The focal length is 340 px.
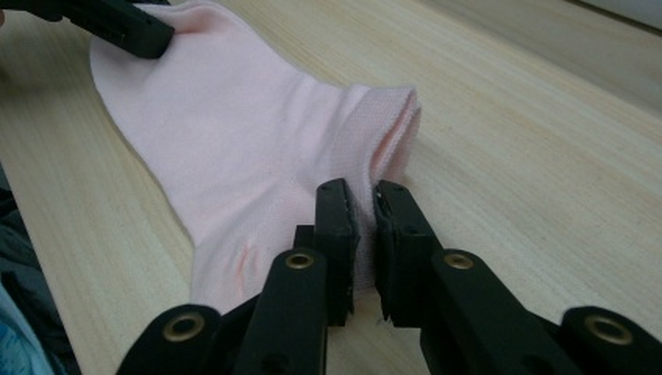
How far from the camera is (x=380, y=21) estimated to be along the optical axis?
18.0 cm

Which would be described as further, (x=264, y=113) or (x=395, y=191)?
(x=264, y=113)

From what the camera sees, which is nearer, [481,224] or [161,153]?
[481,224]

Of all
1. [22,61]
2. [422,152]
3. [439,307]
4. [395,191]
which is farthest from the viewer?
[22,61]

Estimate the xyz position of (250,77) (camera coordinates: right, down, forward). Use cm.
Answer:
(-3.9, -5.4, 16.8)

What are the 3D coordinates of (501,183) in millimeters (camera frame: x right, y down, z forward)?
(65, -1, 129)

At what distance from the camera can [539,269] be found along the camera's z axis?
4.45 inches

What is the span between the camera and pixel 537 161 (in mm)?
131

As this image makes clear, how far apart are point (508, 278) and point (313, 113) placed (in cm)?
9.5

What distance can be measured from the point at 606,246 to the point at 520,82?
77 millimetres

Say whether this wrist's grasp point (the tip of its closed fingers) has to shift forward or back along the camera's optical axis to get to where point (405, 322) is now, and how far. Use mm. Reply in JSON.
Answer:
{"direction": "back", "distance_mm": 35}

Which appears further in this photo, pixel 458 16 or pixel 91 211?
pixel 458 16

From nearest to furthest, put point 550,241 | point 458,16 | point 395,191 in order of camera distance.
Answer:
1. point 395,191
2. point 550,241
3. point 458,16

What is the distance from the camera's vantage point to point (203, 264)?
0.11 meters

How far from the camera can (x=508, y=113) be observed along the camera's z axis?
0.14m

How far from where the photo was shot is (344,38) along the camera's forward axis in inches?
6.97

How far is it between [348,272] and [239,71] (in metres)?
0.13

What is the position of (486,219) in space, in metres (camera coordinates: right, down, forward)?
(0.057, 0.012, 0.123)

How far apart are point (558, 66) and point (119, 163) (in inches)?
8.08

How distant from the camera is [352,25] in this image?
181 millimetres

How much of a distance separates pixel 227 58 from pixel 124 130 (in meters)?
0.06

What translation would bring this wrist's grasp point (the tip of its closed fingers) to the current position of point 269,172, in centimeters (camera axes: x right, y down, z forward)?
(-3.2, -1.2, 1.6)

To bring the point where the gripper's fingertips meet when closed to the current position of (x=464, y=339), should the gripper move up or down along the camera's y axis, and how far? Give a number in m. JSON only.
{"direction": "down", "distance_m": 0.018}

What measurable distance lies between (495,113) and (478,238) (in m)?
0.06

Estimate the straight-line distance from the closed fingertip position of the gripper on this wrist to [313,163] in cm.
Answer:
2.3

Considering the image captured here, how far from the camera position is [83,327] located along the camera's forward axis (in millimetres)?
123

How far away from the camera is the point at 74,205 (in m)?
0.15
